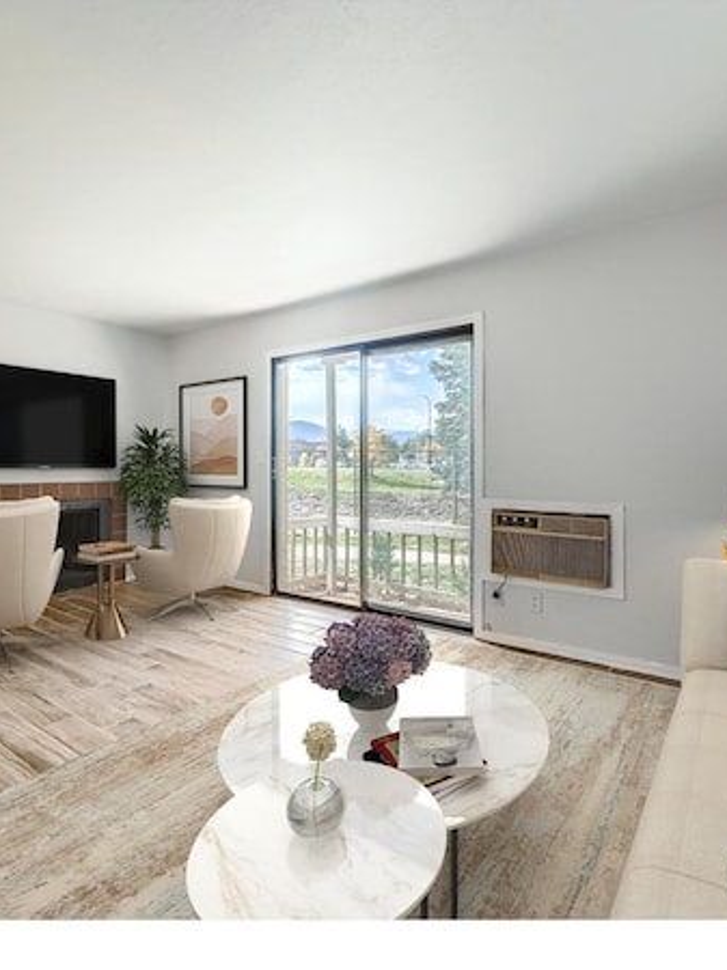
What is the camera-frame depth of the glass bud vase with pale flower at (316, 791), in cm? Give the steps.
Opposite edges: (317, 721), (316, 836)
Real size parallel to the image plane ≈ 23.0 cm
Size in pixels = sqrt((317 - 316)^2 + (836 - 721)^2) = 115 px
Focal length ≈ 540 px
Distance from the camera = focal length * real size / size in pixels = 540 * 23.0 / 115 = 108.0 cm
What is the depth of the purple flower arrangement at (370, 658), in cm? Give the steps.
Opposite edges: (309, 658), (432, 658)
Real size parallel to the image plane ≈ 37.4 cm
Size in pixels = 432 - 309 = 123 px
Distance from the camera = focal length * real size / size in pixels = 540 * 37.4 / 123 = 164.2 cm
